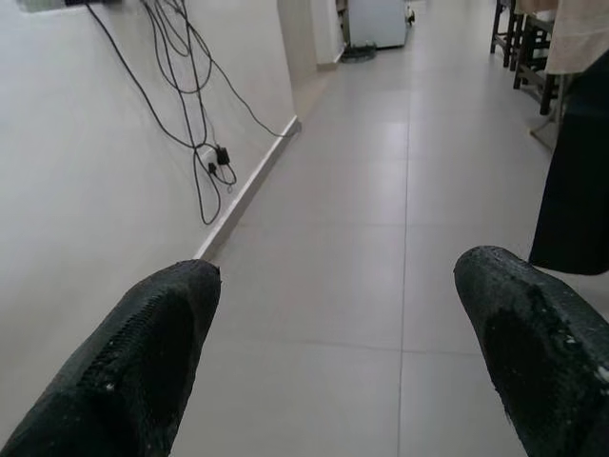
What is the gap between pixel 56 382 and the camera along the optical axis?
0.199 ft

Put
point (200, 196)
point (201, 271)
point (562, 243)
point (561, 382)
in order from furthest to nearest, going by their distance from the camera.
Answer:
point (200, 196) → point (562, 243) → point (201, 271) → point (561, 382)

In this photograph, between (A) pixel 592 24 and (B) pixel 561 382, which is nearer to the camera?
(B) pixel 561 382

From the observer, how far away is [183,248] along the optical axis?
1169mm

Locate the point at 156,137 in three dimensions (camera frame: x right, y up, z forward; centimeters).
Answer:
(-39.2, 24.0, 103.8)

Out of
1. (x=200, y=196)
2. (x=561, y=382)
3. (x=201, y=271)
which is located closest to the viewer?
(x=561, y=382)

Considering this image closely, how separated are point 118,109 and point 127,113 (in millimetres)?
29

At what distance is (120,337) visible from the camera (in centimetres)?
6.6

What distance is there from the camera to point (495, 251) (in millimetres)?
93

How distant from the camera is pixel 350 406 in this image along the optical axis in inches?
33.73

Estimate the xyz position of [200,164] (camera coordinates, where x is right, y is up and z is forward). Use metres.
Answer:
(-0.328, 0.201, 1.239)

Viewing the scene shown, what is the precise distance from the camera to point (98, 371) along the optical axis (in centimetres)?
6.0

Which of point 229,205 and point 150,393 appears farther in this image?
point 229,205

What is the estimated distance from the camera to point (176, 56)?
1.113 m

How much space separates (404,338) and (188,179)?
76.7 cm

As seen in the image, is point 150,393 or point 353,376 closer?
point 150,393

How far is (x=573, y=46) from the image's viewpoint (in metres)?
0.990

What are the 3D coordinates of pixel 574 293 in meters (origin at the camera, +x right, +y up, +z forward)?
(0.050, -0.012, 0.072)

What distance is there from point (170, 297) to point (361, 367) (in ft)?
3.004

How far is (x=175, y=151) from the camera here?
1.117m

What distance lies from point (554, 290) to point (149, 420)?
77 mm

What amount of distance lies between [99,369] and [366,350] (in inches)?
37.39

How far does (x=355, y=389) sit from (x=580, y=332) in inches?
35.19
